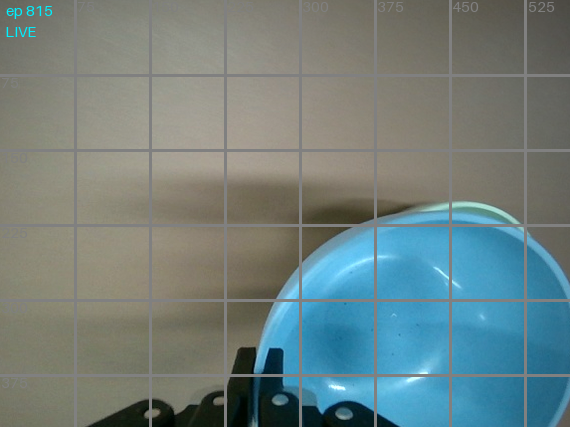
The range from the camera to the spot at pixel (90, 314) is 28.0 cm.
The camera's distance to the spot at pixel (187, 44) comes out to 24.8 cm.
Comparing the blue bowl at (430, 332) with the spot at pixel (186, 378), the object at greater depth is the spot at pixel (186, 378).
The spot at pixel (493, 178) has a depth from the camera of 30.2 cm.
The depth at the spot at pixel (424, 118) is 28.2 cm.
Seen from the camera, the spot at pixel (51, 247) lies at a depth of 26.5 cm.
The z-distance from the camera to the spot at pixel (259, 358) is 14.7 cm.
